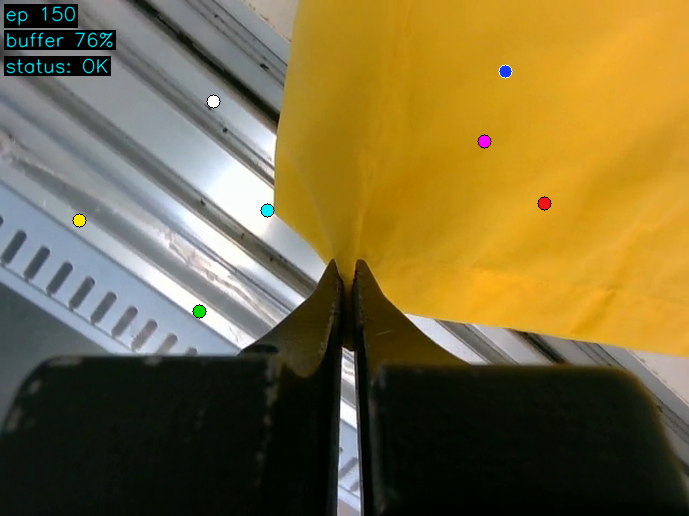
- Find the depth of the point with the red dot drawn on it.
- The camera is 18.1 centimetres from the point with the red dot drawn on it.
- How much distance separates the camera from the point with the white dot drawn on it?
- It's about 18.2 centimetres away.
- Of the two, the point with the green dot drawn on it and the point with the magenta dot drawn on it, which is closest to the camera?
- The point with the magenta dot drawn on it.
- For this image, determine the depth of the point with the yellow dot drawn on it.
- Maybe 19.2 centimetres.
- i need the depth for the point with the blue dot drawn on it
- I'd estimate 16.8 centimetres.
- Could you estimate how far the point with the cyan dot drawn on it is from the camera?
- Its depth is about 19.3 centimetres.
